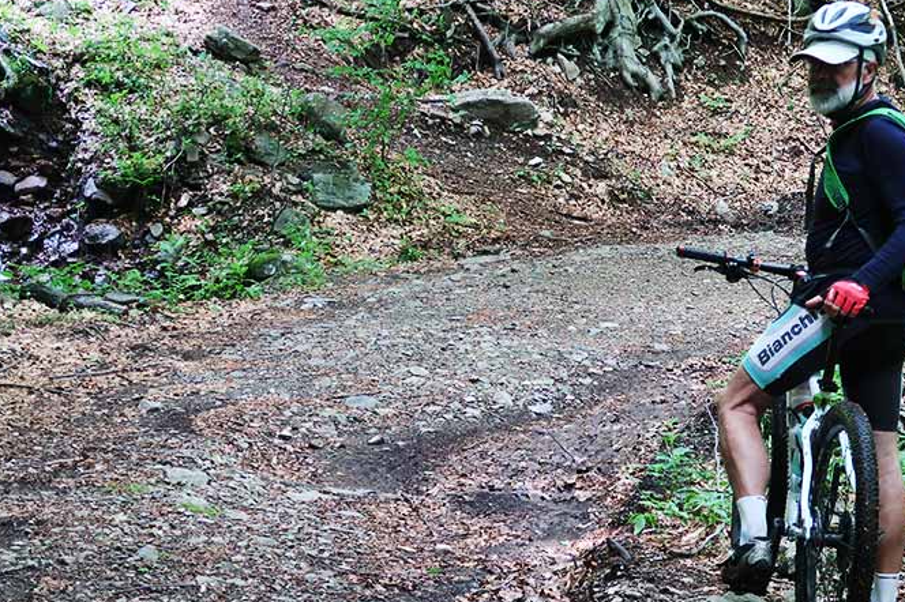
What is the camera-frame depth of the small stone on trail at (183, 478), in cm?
607.8
